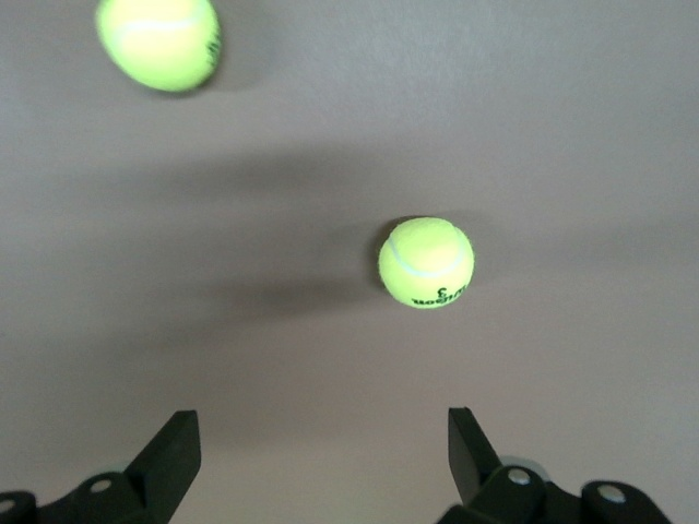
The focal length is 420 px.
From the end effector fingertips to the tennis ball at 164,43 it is 22.2 centimetres.
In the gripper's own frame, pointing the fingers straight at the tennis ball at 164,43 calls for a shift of 9.5 centimetres to the left and 17.6 centimetres up.
